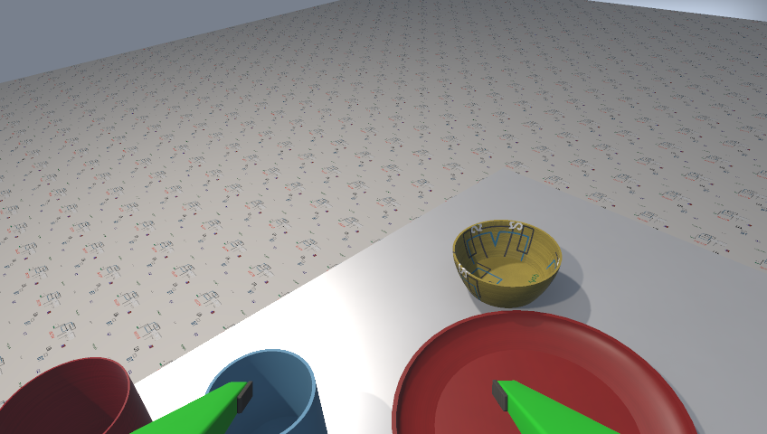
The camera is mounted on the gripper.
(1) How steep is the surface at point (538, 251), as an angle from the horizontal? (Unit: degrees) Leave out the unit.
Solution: 70
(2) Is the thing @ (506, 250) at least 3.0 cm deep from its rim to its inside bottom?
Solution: Yes
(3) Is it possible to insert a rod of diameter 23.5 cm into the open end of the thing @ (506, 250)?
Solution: No
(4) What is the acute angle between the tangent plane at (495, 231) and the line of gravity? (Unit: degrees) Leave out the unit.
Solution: 15
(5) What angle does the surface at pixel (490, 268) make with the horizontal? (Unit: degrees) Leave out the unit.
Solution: 0
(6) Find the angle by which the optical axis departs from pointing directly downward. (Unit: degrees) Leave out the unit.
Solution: 55
